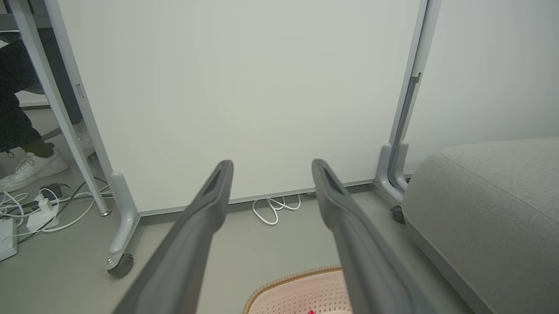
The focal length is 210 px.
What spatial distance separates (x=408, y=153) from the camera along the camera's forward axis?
88.5cm

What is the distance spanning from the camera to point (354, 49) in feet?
2.113

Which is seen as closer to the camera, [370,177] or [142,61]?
[142,61]

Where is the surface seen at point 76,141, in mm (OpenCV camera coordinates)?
(-705, -32, 713)

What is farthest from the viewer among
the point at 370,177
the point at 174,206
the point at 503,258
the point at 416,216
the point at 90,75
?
the point at 370,177

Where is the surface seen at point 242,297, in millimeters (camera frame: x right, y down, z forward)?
(-96, 386, 549)

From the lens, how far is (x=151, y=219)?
801mm

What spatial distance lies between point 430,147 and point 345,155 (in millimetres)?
395

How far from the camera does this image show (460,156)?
0.520 m

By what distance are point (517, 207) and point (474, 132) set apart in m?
0.681

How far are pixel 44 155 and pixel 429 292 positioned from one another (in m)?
1.751

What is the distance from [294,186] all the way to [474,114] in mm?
798

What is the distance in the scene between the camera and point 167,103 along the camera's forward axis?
1.956ft

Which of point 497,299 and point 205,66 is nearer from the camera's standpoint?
point 497,299

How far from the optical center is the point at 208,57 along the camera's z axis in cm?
56.9

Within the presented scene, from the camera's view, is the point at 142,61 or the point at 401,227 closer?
the point at 142,61

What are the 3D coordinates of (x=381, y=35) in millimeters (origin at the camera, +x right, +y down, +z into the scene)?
(313, -353, 643)

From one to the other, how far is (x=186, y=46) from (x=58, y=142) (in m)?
1.420

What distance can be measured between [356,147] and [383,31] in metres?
0.389

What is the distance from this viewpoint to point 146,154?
0.646 metres

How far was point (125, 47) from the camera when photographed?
51.8 centimetres

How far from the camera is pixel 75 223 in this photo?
30.92 inches

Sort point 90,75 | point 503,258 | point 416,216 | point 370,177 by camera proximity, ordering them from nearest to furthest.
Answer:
point 503,258 → point 90,75 → point 416,216 → point 370,177
